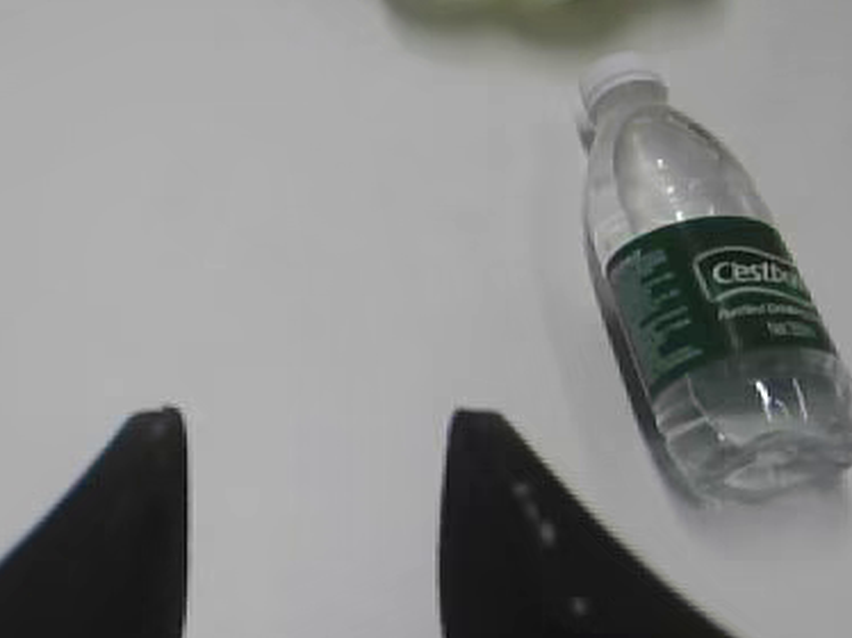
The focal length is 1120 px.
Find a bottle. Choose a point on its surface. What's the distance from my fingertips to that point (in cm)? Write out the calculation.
Where the fingertips would meet: at (312, 522), depth: about 12.0 cm
Bottle: at (746, 379), depth: about 33.9 cm
Forward = object depth - fingertip depth = 33.9 - 12.0 = 21.9 cm
Right of the fingertips: about 13.5 cm
Down from the fingertips: about 2.1 cm
Total distance = sqrt(forward^2 + right^2 + down^2) = sqrt(21.9^2 + 13.5^2 + 2.1^2) = 25.8 cm
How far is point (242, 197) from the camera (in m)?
0.449
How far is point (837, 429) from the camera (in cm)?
33.5
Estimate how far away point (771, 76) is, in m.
0.492
